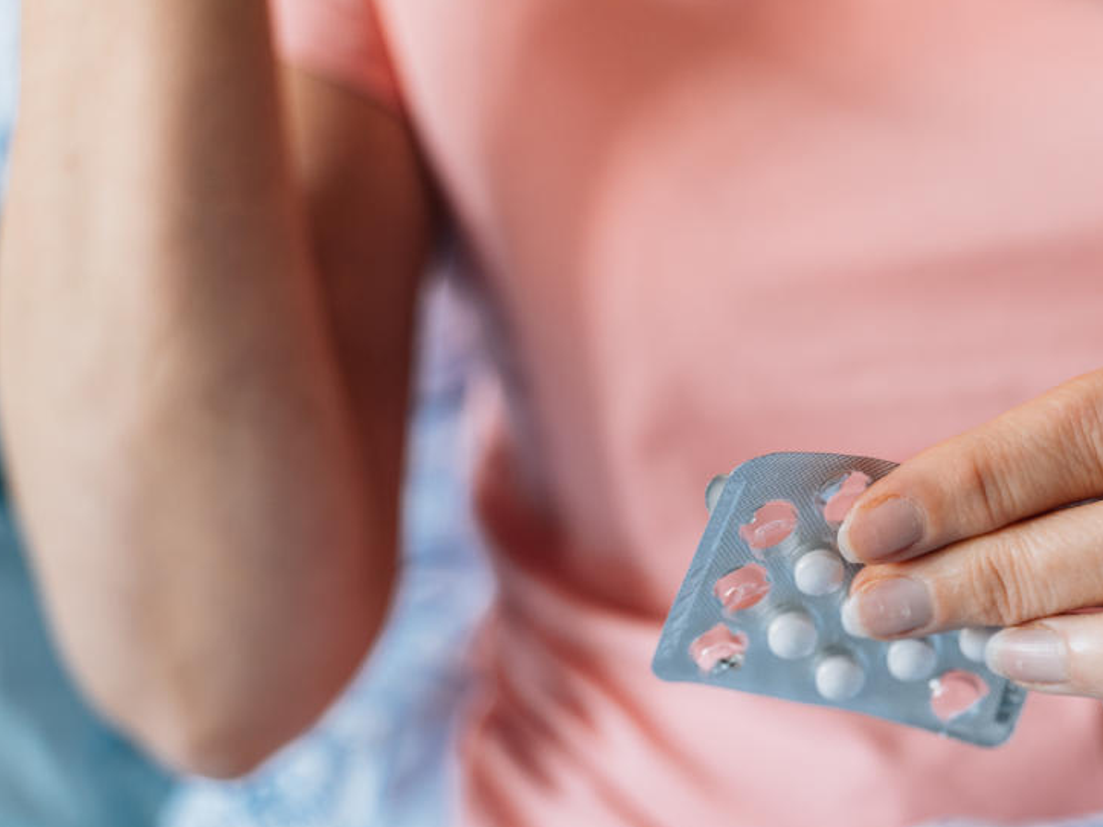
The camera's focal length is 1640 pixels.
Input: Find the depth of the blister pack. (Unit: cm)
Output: 28.3cm.
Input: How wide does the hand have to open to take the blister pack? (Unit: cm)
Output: 4.6cm.
